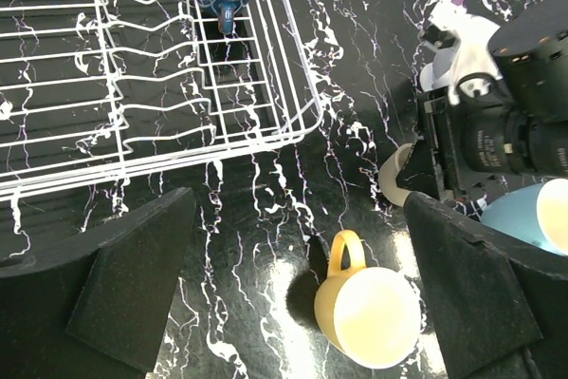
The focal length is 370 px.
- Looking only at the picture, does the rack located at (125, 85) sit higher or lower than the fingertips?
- The rack located at (125, 85) is higher in the picture.
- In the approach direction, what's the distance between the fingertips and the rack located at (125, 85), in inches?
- It's 9.8 inches.
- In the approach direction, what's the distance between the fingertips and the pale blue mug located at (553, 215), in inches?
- It's 5.4 inches.
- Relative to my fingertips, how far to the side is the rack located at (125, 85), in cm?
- 20.5 centimetres left, approximately.
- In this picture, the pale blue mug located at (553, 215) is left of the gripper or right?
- Right, no doubt.
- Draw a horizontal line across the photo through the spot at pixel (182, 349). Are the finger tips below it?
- No.
